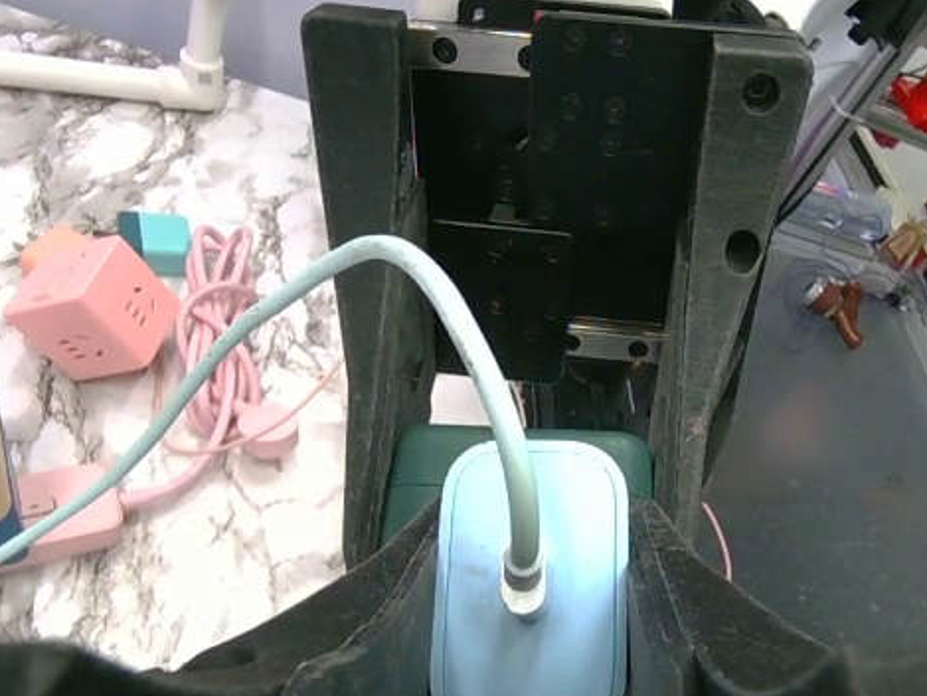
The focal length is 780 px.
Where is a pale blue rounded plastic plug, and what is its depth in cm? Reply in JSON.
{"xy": [516, 681], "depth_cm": 10.5}
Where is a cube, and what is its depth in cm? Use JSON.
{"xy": [93, 311], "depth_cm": 43.8}
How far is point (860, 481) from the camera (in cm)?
75.4
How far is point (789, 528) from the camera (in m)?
0.68
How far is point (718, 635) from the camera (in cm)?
8.1
